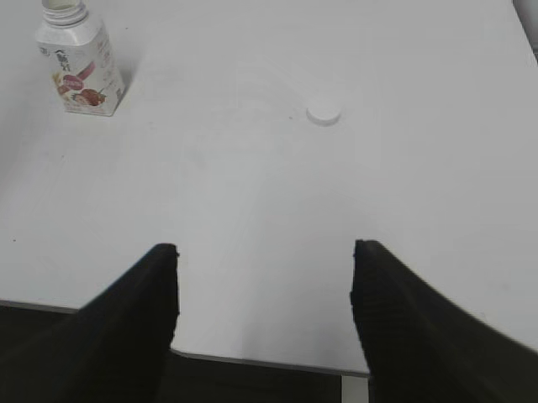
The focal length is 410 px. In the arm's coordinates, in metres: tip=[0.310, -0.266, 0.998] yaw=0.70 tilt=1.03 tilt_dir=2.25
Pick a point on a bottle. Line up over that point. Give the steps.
Bottle: at (71, 37)
Going straight down, the gripper lands at: (252, 396)
Error right in the picture ≈ -0.173 m
Error up in the picture ≈ 0.295 m
Picture right, in the arm's axes = (cos(yaw), sin(yaw)) = (cos(0.70), sin(0.70)) = (0.765, 0.644)
Picture up, in the arm's axes = (-sin(yaw), cos(yaw)) = (-0.644, 0.765)
Move = error right × picture right + error up × picture up = -0.173 × (0.765, 0.644) + 0.295 × (-0.644, 0.765) = (-0.322, 0.114) m
New position = tip + move = (0.310, -0.266) + (-0.322, 0.114) = (-0.012, -0.152) m
Distance to move = √((-0.322)² + 0.114²) = 0.342 m
Lined up before moving (within 0.02 m)? 0.342 ≥ 0.02, so no
